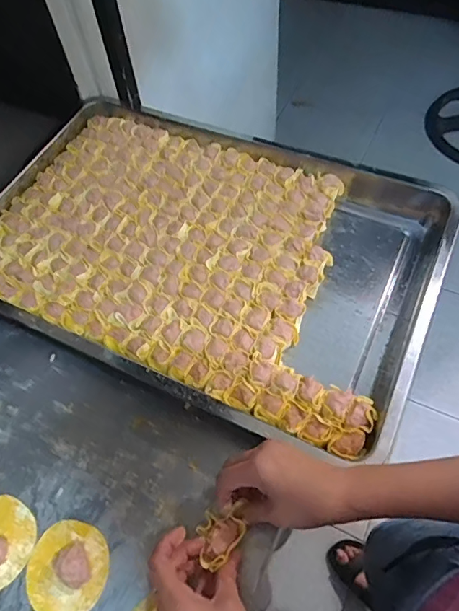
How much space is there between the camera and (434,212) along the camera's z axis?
60.6 cm

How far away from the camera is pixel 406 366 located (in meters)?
0.485

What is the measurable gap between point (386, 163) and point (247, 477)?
1800mm

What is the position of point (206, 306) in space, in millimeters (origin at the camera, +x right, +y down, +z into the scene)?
(-27, 2, 557)

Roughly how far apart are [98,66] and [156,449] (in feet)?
1.913

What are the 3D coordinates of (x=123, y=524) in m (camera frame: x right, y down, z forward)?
(-0.106, 0.218, 0.476)

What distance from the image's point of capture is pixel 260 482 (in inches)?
15.93

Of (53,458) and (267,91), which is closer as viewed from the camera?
(53,458)

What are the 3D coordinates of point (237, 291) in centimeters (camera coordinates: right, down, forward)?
(1.0, -1.7, 56.7)

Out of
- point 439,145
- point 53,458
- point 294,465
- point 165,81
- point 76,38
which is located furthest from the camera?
point 439,145

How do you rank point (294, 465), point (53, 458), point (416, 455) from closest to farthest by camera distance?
point (294, 465)
point (53, 458)
point (416, 455)

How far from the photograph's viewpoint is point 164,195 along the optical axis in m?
0.653

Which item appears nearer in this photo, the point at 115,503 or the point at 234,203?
the point at 115,503

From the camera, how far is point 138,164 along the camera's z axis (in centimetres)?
68.9

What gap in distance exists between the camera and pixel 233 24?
1155 mm

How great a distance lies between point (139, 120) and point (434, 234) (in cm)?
46.7

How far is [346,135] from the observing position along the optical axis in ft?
6.321

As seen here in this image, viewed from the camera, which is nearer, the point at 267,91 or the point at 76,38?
the point at 76,38

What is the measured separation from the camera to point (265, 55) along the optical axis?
4.426 ft

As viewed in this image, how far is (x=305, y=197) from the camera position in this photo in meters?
0.632

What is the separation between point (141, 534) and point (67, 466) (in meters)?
0.108

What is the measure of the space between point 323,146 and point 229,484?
1.787 metres

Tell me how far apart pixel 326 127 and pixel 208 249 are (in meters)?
1.535
